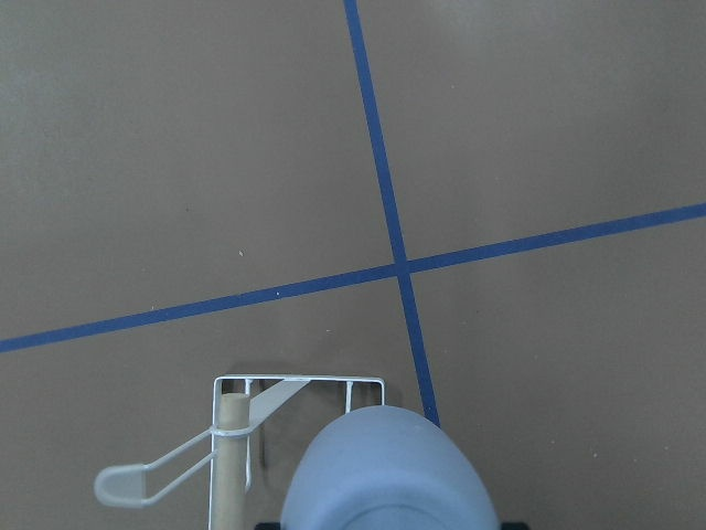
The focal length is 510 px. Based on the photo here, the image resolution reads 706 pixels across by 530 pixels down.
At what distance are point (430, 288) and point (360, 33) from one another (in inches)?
8.51

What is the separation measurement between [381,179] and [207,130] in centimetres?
15.1

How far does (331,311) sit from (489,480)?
17.5 centimetres

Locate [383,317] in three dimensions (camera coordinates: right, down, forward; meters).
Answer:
(0.024, 0.040, 0.402)

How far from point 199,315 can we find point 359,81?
0.757 ft

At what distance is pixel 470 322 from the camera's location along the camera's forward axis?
1.297 feet

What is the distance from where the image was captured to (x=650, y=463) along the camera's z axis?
14.75 inches

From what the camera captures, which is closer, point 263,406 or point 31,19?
point 263,406

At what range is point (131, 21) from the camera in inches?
17.39

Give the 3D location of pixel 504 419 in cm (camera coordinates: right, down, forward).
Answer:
(11.5, 11.5, 38.8)

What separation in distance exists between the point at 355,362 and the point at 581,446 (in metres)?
0.18

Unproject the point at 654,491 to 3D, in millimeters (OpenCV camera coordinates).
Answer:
(221, 165, 373)

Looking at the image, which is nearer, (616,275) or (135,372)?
(616,275)

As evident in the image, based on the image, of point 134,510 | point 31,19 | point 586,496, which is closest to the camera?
point 586,496

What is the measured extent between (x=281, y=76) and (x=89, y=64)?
6.74 inches

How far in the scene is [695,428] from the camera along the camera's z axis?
37.3 centimetres

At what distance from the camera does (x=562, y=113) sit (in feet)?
1.31

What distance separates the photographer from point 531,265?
394 millimetres

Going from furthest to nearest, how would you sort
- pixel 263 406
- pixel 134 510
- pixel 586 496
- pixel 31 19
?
pixel 31 19, pixel 134 510, pixel 586 496, pixel 263 406

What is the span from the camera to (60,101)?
44.3 centimetres

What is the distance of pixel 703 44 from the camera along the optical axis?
0.39 meters

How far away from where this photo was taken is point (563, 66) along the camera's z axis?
401mm

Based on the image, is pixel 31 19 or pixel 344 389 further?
pixel 31 19
